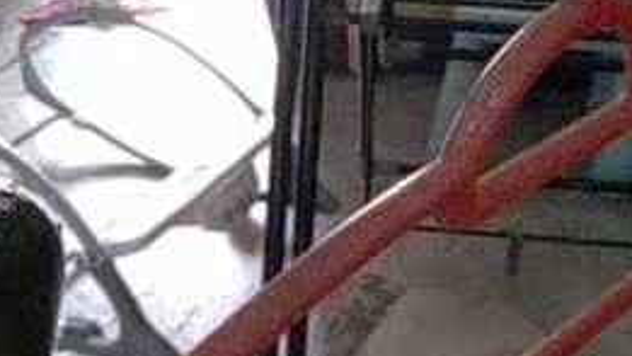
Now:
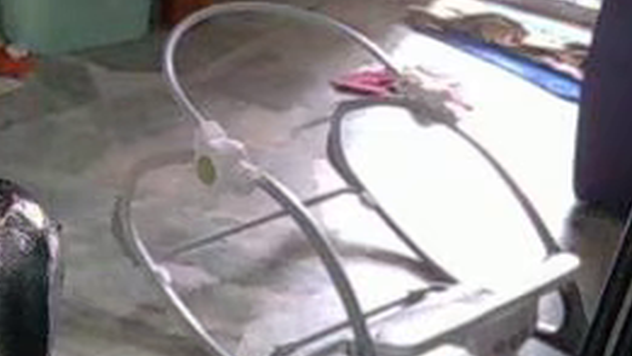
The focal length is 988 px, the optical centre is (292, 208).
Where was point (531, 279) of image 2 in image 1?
[244, 144]
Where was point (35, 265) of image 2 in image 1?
on the gripper
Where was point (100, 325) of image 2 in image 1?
out of view
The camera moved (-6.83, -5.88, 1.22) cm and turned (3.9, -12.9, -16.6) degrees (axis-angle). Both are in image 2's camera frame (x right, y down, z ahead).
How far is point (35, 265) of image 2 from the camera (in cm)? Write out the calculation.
In image 1: it moves with the camera, so can't triangulate
Depth ≈ 9.2 cm
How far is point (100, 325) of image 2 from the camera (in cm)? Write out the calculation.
In image 1: out of view, so can't triangulate
Depth ≈ 134.8 cm
